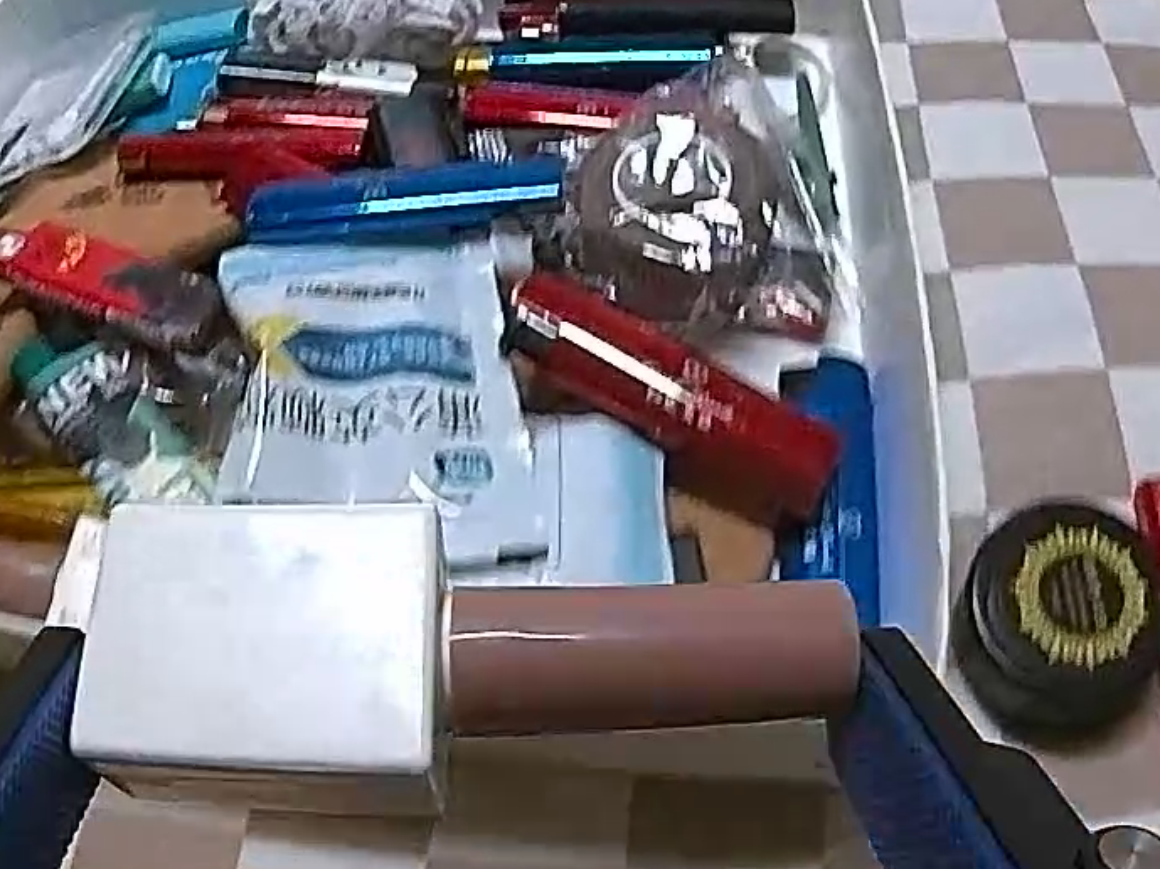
For the brown tube at <534, 661>, the width is 14 mm.
